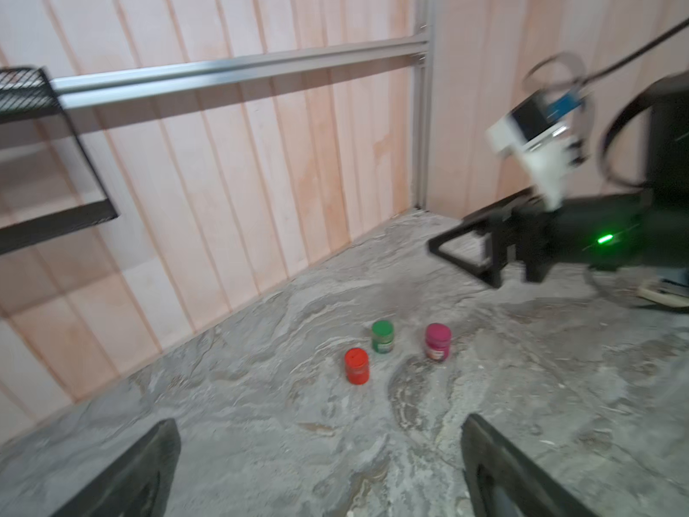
(1) what depth is point (60, 455) at
(in millimeters)
Solution: 342 millimetres
(2) what depth is point (657, 290) at
(in millimeters)
Solution: 462 millimetres
(3) what depth is point (264, 435) at
(in millimeters)
Solution: 345 millimetres
(4) what depth is point (646, 496) at
(in millimeters)
Solution: 274 millimetres
